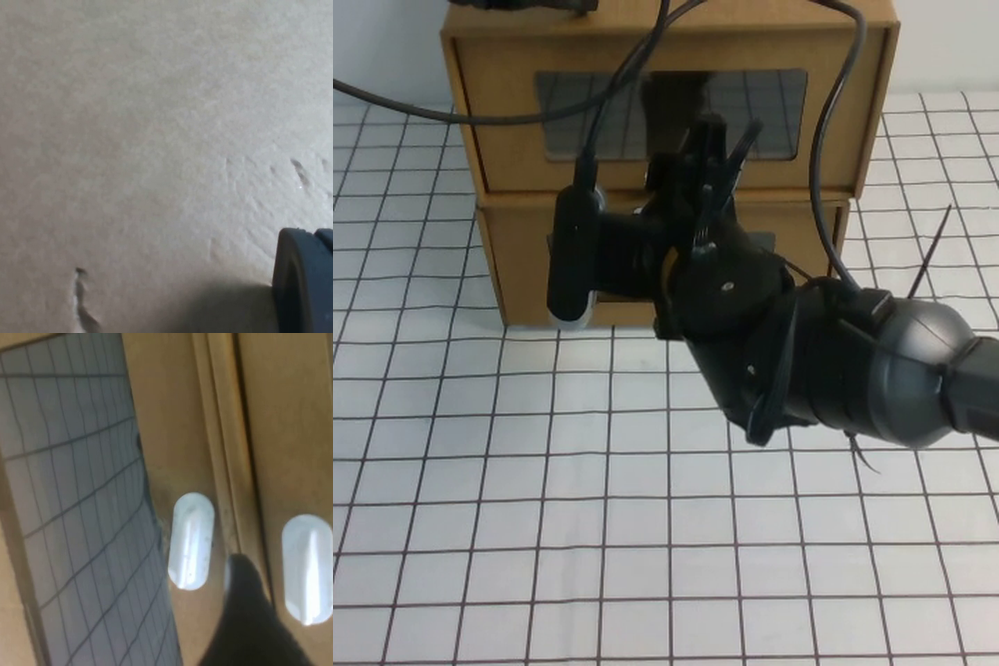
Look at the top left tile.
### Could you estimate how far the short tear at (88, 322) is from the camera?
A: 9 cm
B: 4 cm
A

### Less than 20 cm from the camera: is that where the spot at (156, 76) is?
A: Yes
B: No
A

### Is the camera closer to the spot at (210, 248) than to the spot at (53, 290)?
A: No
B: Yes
A

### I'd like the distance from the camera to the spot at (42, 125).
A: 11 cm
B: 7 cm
A

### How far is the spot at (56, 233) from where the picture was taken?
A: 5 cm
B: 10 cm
B

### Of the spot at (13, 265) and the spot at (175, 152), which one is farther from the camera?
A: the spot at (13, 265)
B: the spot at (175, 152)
B

